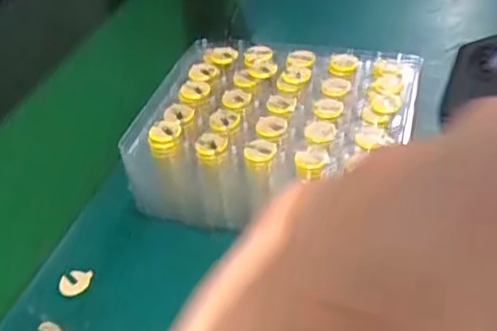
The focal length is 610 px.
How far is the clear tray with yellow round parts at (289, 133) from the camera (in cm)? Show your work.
Edges: (133, 122), (409, 141)
Actual size ~ 18.9 cm
Apparent size = sqrt((409 - 133)**2 + (141 - 122)**2) = 277 px
Depth = focal length * actual size / apparent size = 610 * 18.9 / 277 = 41.6 cm
